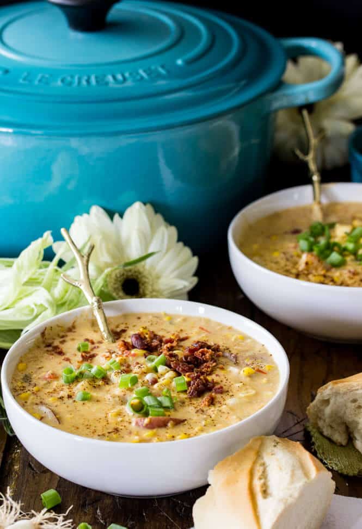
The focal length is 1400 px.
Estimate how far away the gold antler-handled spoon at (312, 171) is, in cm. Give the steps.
Edges: (303, 108), (313, 219)
Real size across the view: about 8.3 cm
Size in pixels = sqrt((313 - 303)^2 + (219 - 108)^2) = 111 px
Distance from the camera = focal length * real size / size in pixels = 1400 * 8.3 / 111 = 104.7 cm
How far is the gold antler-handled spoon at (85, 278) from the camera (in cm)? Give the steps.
Edges: (62, 228), (111, 342)
Real size across the view: about 8.0 cm
Size in pixels = sqrt((111 - 62)^2 + (342 - 228)^2) = 124 px
Distance from the camera = focal length * real size / size in pixels = 1400 * 8.0 / 124 = 90.3 cm
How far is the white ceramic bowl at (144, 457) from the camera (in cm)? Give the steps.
Edges: (1, 389), (287, 389)
Real size across the view: about 16.1 cm
Size in pixels = 287 - 1 = 286 px
Distance from the camera = focal length * real size / size in pixels = 1400 * 16.1 / 286 = 78.8 cm
